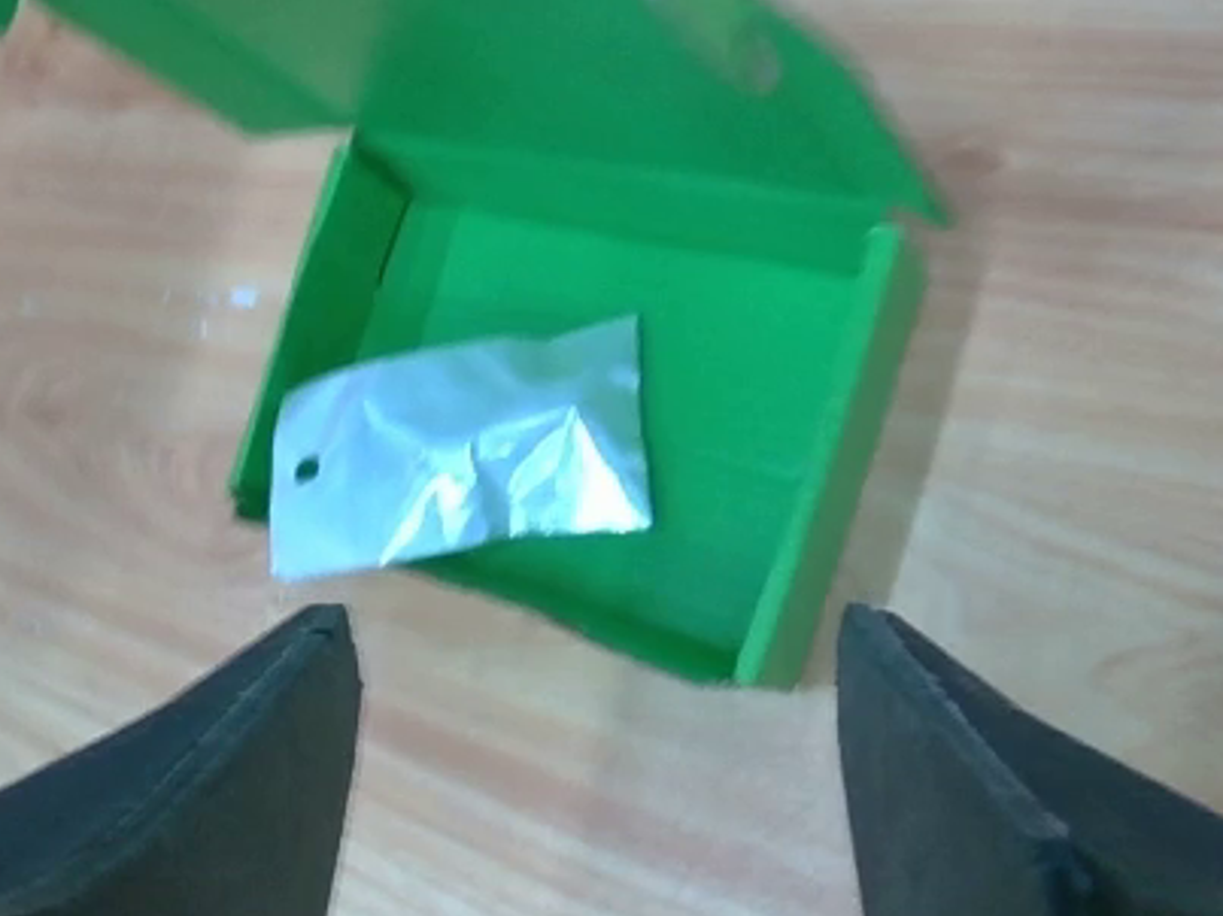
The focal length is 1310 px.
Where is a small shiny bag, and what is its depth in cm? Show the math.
Pixel: (459, 453)
Endpoints: (271, 476), (640, 423)
Span in pixels = sqrt((640 - 271)^2 + (476 - 423)^2) = 373 px
Actual span ≈ 7.6 cm
Distance from the camera = focal length * actual span / span in pixels = 1310 * 7.6 / 373 = 26.7 cm
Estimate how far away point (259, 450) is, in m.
0.275
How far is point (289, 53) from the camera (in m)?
0.232
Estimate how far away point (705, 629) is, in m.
0.244
